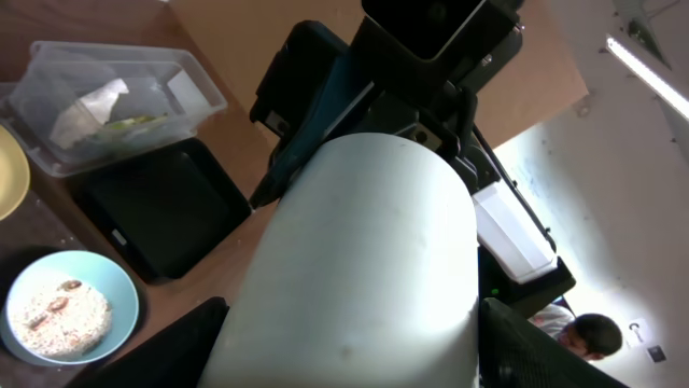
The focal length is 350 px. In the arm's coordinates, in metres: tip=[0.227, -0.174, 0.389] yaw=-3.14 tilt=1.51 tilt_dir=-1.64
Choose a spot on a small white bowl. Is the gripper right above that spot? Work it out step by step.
Small white bowl: pixel (84, 265)
Spot straight below the gripper: below the picture
Error right in the picture ≈ -0.021 m
Error up in the picture ≈ 0.234 m
Picture right, in the arm's axes = (cos(yaw), sin(yaw)) = (cos(-3.14), sin(-3.14)) = (-1.000, -0.002)
Picture up, in the arm's axes = (-sin(yaw), cos(yaw)) = (0.002, -1.000)
Move = error right × picture right + error up × picture up = -0.021 × (-1.000, -0.002) + 0.234 × (0.002, -1.000) = (0.021, -0.234) m
New position = tip + move = (0.227, -0.174) + (0.021, -0.234) = (0.248, -0.408) m
Length of the move = √(0.021² + (-0.234)²) = 0.235 m
Lined up (within 0.02 m)? 0.235 ≥ 0.02, so no
